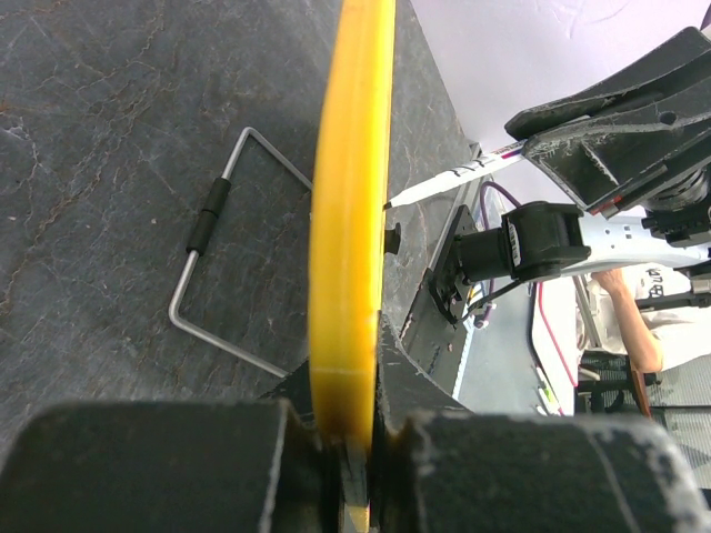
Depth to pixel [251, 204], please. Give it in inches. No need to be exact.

12 in

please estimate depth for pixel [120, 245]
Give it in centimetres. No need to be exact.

22 cm

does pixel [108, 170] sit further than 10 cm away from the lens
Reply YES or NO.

YES

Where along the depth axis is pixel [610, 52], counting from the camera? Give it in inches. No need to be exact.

25 in

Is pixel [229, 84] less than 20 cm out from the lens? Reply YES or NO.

NO

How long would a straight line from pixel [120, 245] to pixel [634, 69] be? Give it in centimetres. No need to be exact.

30 cm

